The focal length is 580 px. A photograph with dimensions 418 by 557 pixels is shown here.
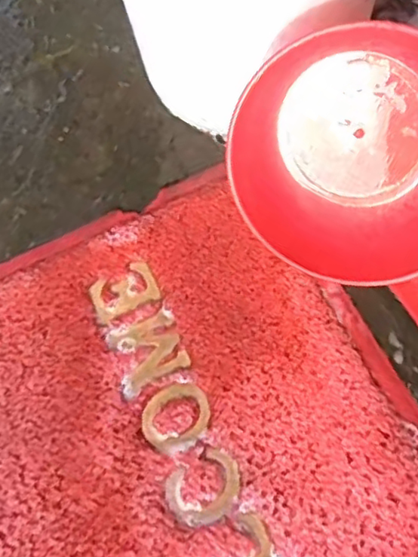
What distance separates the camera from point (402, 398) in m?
0.550

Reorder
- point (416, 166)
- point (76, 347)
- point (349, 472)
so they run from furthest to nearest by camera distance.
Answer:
point (76, 347) → point (349, 472) → point (416, 166)

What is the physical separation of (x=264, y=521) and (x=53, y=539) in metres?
0.164

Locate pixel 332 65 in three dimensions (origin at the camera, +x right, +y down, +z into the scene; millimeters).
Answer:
(99, -172, 441)

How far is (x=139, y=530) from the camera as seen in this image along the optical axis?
0.530 m

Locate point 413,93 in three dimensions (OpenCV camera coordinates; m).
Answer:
(0.166, -0.150, 0.438)

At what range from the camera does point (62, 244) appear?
2.045ft

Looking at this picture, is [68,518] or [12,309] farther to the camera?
[12,309]

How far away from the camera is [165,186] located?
65.3 centimetres

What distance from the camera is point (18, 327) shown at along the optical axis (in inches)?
23.45

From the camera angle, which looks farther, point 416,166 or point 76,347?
point 76,347

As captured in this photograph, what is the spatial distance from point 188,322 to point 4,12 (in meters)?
0.492

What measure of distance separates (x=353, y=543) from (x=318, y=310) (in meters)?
0.191

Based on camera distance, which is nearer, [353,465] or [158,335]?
[353,465]

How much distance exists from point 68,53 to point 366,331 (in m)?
0.496

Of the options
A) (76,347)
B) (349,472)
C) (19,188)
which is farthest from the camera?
(19,188)

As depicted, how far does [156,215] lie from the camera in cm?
62.4

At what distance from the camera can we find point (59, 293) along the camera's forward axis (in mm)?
605

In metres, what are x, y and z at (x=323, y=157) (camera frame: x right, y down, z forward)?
(0.098, -0.103, 0.481)

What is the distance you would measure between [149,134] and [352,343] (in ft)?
1.080

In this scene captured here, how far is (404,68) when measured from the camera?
0.430m

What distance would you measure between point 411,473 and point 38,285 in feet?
1.253

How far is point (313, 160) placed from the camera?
1.587 ft
